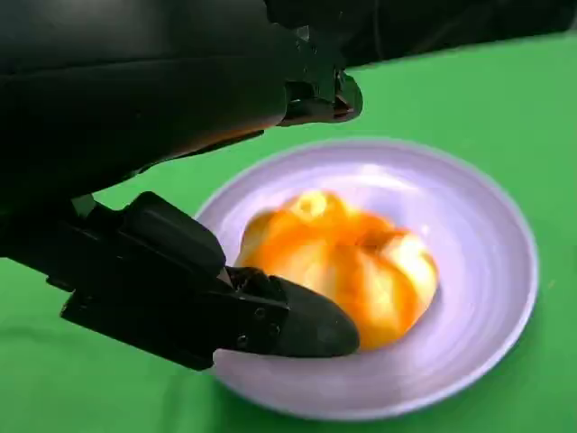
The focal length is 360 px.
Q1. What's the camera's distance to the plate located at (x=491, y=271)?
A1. Depth: 0.188 meters.

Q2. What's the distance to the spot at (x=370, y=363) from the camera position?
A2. 0.167 meters, roughly.

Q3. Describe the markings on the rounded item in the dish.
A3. It has orange streaks over a paler cream colour, with lobed, segmented sides.

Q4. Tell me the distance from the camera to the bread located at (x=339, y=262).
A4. 0.163 meters, roughly.

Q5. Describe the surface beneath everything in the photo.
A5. It is a plain, bright green surface.

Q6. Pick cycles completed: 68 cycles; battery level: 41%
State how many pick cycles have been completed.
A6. 68 cycles

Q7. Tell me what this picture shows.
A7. A black robotic gripper reaches over a light purple plate holding a rounded, orange and cream item that looks like a bread roll.

